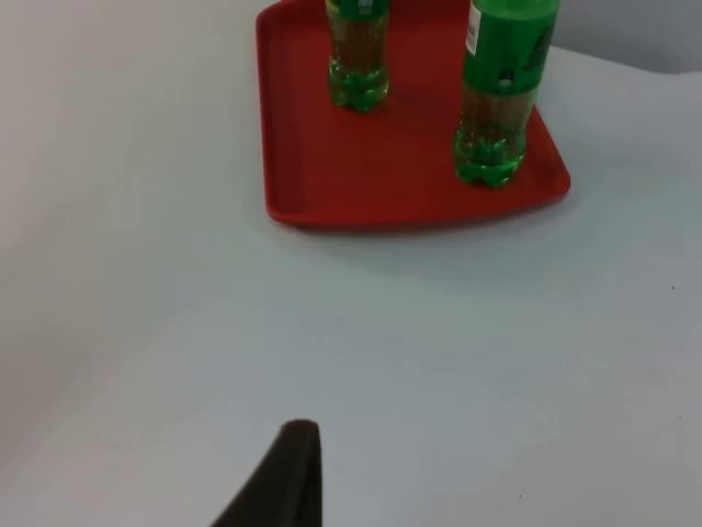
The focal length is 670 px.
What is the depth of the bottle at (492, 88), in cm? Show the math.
True size ≈ 5.3 cm
Edge pixels: (463, 85), (534, 94)
Apparent size = √((534 - 463)² + (94 - 85)²) = 72 px
Depth = focal length · true size / apparent size = 670 · 5.3 / 72 = 49.3 cm
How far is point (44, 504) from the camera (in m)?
0.40
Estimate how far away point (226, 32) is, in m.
0.76
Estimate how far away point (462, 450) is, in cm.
41.7
